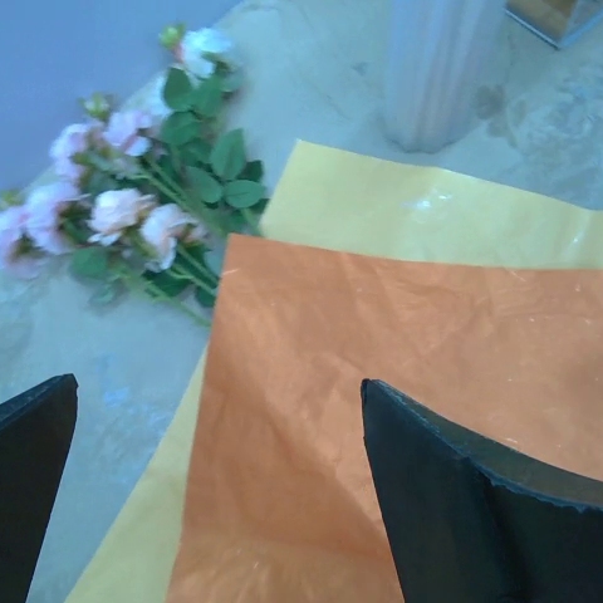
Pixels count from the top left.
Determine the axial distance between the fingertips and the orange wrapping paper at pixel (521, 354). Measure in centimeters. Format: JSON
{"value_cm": 16.1}
